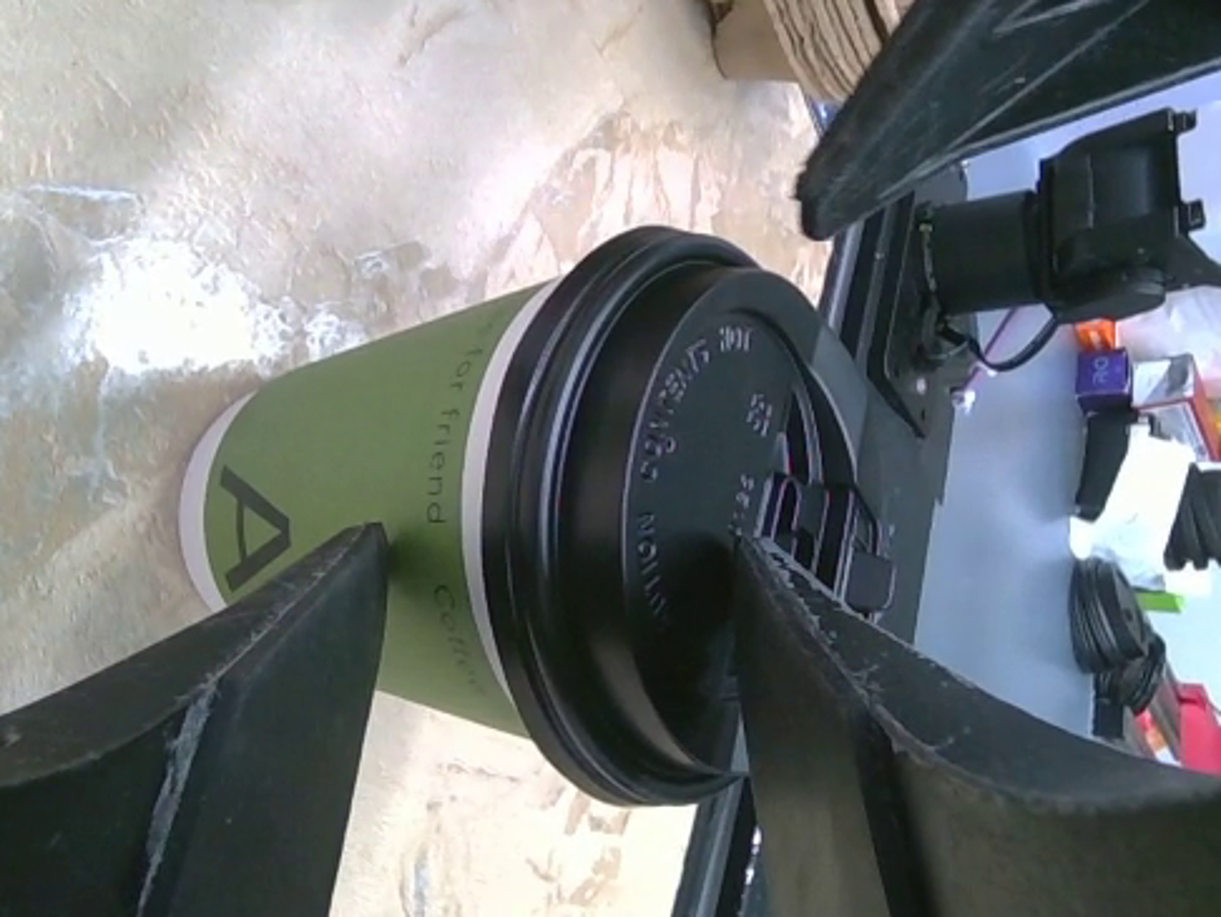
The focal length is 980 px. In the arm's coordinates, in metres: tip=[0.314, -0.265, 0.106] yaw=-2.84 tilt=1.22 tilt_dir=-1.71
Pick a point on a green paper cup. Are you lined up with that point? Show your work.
Green paper cup: pixel (561, 450)
Where the gripper would land, going straight down: (554, 551)
Error right in the image ≈ -0.016 m
Error up in the image ≈ 0.012 m
Image right, in the arm's axes = (cos(yaw), sin(yaw)) = (cos(-2.84), sin(-2.84)) = (-0.955, -0.297)
Image up, in the arm's axes = (-sin(yaw), cos(yaw)) = (0.297, -0.955)
Move = error right · image right + error up · image up = -0.016 · (-0.955, -0.297) + 0.012 · (0.297, -0.955) = (0.019, -0.007) m
Target = tip + move = (0.314, -0.265) + (0.019, -0.007) = (0.333, -0.272) m
Distance to move = √(0.019² + (-0.007)²) = 0.02025 m
Lined up (within 0.02 m)? 0.02025 ≥ 0.02, so no
